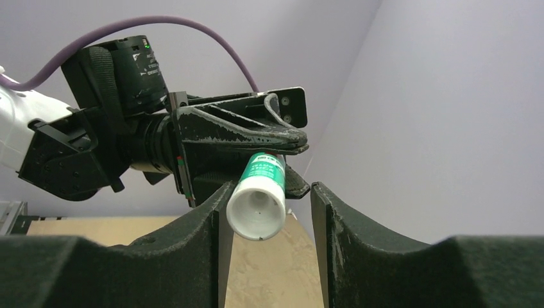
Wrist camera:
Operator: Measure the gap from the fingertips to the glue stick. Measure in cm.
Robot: 4.7 cm
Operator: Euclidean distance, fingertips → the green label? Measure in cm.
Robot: 3.7 cm
